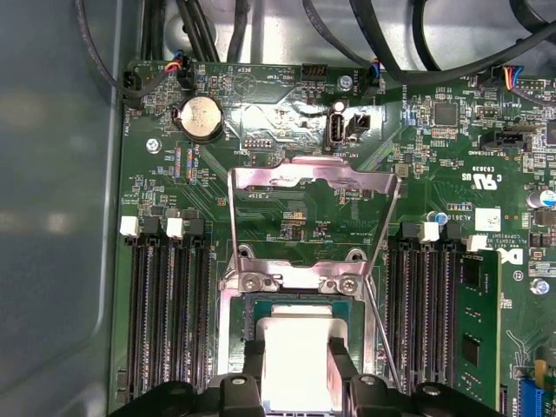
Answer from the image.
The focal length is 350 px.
estimated depth of the cpu located at <295, 352> (m) = 0.157
sensor-to-open motherboard socket located at <234, 299> distance (m) = 0.167
range to the spot at pixel <533, 143> (m) = 0.174
the spot at pixel <340, 81> depth from viewpoint (m) = 0.174
farther of the spot at pixel <286, 79> and the spot at pixel <241, 394> = spot at pixel <286, 79>
the spot at pixel <220, 188> camera range (m) = 0.171
